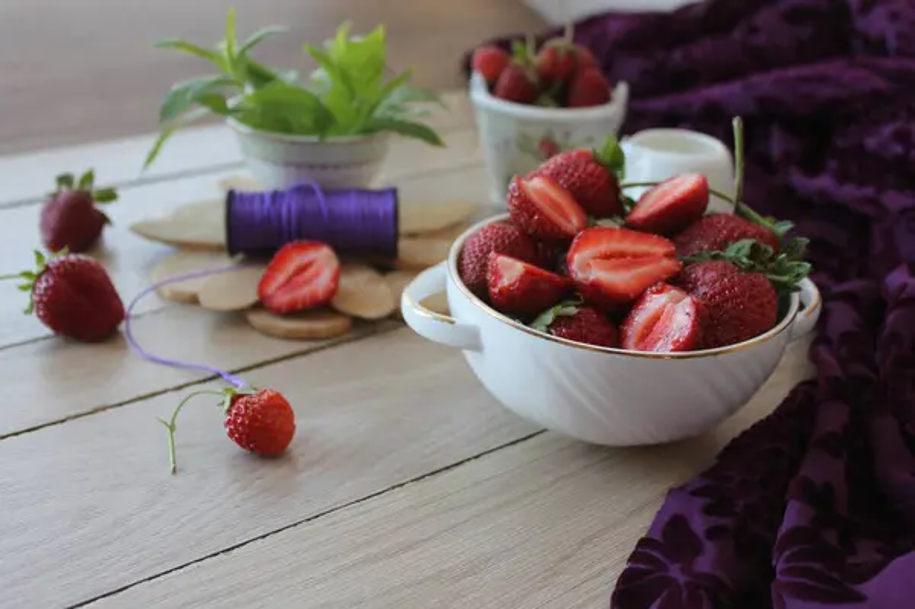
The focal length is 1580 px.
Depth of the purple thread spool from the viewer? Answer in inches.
30.2
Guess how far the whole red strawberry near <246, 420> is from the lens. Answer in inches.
24.4
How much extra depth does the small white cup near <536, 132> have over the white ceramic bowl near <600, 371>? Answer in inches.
10.1
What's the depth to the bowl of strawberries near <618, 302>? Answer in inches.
23.8
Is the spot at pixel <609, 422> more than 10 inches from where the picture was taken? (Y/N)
Y.
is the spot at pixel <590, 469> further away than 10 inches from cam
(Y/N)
Y.
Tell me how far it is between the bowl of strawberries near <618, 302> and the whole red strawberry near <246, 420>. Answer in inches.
6.0
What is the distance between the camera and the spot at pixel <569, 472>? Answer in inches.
24.8
